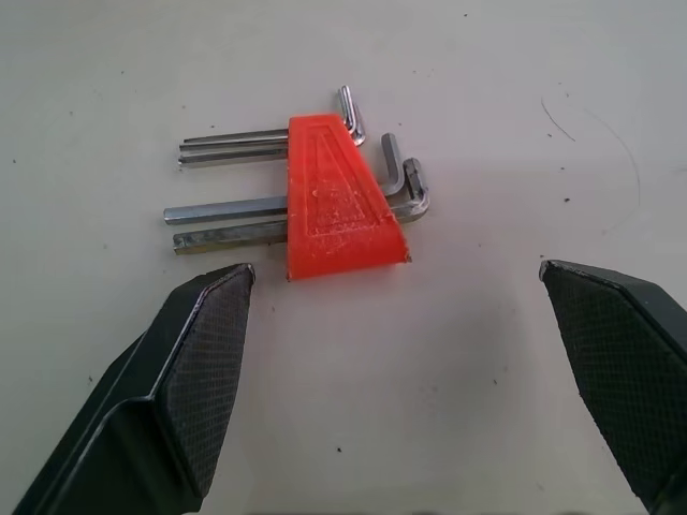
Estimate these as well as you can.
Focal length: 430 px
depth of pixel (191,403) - 7 cm
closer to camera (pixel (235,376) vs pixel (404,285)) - Pixel (235,376)
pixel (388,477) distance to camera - 9 cm
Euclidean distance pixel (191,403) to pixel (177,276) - 5 cm
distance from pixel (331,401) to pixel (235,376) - 2 cm
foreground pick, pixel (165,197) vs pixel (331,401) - Pixel (331,401)
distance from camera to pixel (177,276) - 11 cm
